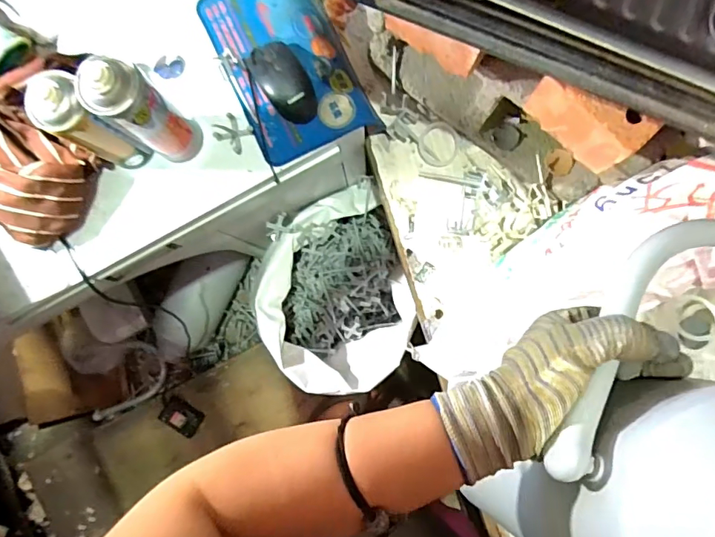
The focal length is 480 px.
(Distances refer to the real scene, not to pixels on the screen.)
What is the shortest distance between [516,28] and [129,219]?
55.6 cm

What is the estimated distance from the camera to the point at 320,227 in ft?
3.025

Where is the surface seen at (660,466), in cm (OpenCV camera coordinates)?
(16.3, 10.7, 25.8)

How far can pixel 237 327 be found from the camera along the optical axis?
1.481 meters

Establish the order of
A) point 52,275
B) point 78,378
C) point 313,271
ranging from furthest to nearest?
1. point 78,378
2. point 313,271
3. point 52,275

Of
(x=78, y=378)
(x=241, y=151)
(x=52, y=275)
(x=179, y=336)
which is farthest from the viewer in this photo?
(x=78, y=378)

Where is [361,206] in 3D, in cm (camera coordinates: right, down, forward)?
(0.8, -12.0, 93.0)

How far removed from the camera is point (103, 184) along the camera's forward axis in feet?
2.245

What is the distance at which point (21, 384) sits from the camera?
1515 millimetres

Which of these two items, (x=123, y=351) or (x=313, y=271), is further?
(x=123, y=351)

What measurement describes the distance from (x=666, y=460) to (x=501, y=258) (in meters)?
0.445

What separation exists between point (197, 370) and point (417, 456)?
1.292 metres

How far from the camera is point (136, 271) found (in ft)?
2.509

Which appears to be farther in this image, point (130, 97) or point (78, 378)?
point (78, 378)

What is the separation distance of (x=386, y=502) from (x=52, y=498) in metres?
1.582

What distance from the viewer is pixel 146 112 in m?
0.525

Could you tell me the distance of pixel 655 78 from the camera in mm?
421

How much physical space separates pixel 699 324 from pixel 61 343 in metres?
1.630

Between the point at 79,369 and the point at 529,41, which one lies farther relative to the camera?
the point at 79,369

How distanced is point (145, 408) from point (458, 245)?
118.9 cm

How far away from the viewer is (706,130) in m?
0.427

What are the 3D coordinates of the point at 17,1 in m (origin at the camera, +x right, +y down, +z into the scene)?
(-0.494, -0.387, 0.696)

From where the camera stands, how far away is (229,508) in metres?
0.266
